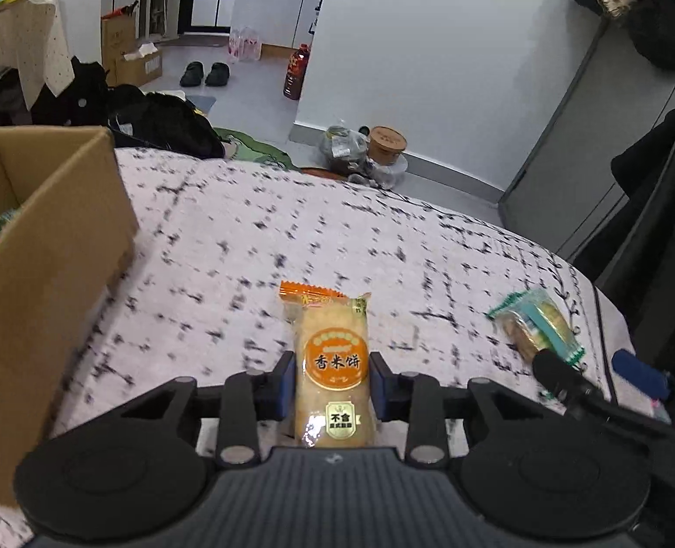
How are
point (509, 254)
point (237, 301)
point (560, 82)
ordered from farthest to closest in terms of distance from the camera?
point (560, 82)
point (509, 254)
point (237, 301)

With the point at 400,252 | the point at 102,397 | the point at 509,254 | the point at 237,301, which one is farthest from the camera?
the point at 509,254

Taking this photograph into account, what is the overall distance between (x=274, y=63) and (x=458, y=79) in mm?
1354

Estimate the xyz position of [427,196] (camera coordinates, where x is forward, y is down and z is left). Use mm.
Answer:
(1175, -296, -339)

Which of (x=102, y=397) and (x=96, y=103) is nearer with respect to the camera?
(x=102, y=397)

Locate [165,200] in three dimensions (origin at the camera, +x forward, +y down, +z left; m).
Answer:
(0.228, -0.059, 0.136)

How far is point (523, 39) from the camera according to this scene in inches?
29.44

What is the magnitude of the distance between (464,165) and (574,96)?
56.2 centimetres

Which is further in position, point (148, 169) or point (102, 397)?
point (148, 169)

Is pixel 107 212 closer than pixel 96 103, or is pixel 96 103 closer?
pixel 107 212

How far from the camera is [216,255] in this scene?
20.8cm

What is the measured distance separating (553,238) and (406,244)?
0.95 m

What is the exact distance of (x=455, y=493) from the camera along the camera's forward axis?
46mm

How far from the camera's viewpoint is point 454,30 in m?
0.80

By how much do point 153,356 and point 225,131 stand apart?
1.20m

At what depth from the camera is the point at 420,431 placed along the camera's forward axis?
68mm

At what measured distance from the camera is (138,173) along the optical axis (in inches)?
9.43

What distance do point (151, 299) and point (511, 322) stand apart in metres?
0.24

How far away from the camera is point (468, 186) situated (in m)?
1.24

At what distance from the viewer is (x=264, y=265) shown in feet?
0.68

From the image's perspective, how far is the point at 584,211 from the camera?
761mm

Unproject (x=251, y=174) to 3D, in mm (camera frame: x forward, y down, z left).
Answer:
(264, -86, 74)

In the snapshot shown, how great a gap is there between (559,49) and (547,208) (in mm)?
611
